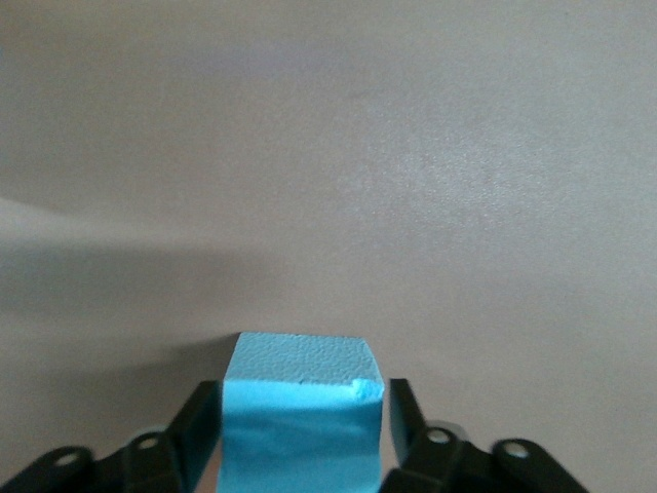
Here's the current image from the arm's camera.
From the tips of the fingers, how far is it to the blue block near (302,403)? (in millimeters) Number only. 22
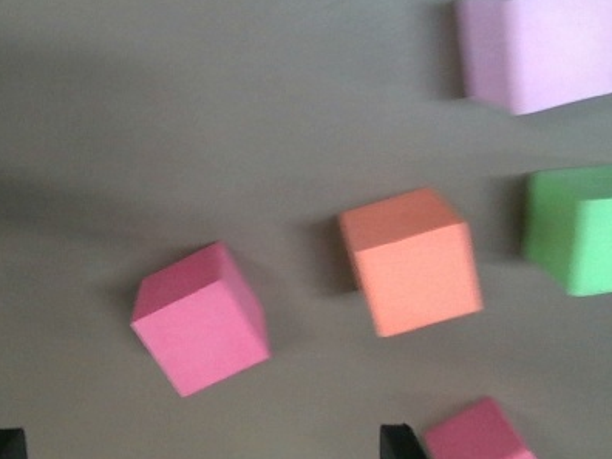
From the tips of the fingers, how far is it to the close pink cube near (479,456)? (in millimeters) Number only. 308
